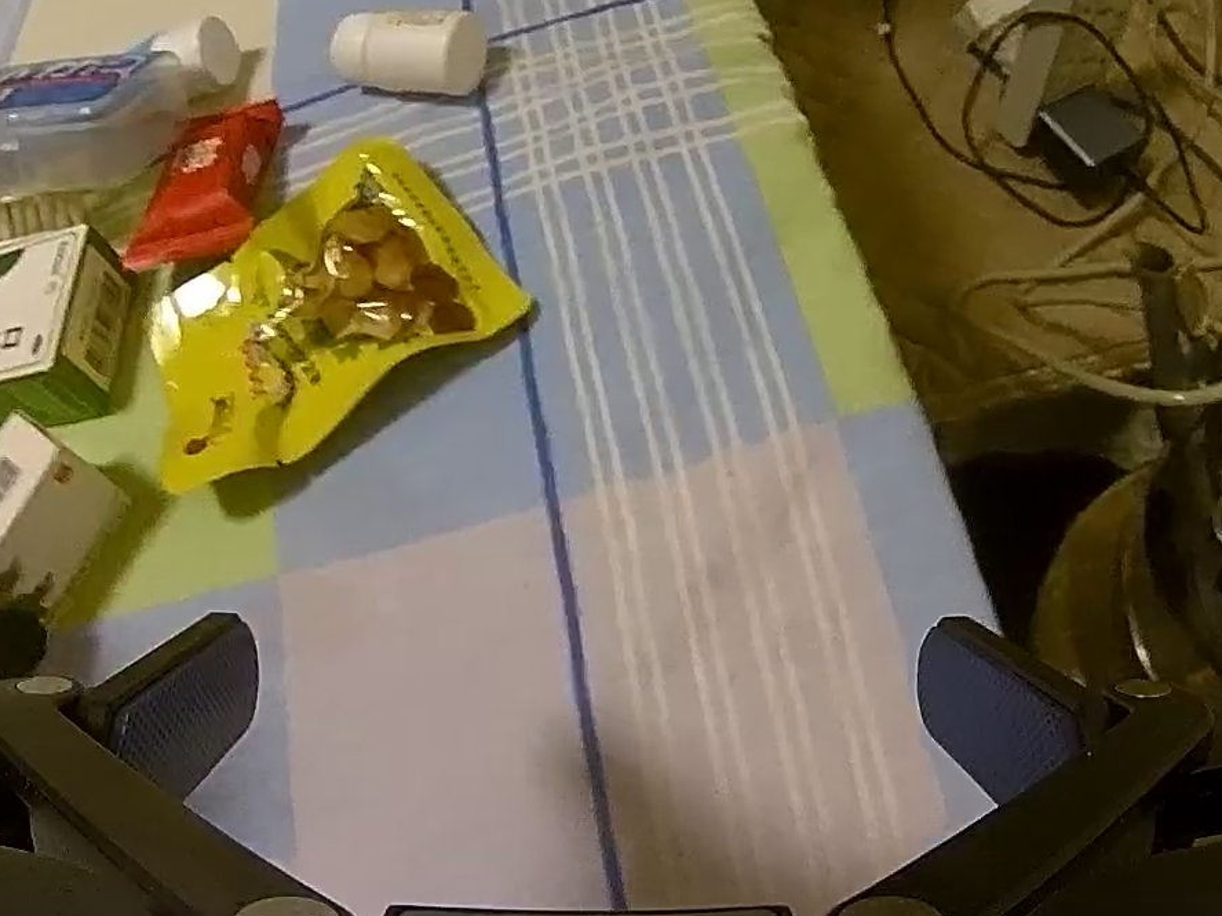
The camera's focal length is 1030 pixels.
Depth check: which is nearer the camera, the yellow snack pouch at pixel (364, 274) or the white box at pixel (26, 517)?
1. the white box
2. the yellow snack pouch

1. the white box

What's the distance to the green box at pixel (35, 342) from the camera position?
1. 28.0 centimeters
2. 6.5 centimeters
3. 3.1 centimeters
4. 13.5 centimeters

1. 28.0 centimeters

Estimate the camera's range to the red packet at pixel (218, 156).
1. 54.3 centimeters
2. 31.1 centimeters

2. 31.1 centimeters

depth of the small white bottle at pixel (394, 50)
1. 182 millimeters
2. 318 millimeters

2. 318 millimeters

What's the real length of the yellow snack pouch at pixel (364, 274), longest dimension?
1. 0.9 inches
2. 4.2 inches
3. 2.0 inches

2. 4.2 inches

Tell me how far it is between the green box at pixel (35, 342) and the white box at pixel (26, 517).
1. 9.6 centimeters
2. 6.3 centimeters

2. 6.3 centimeters

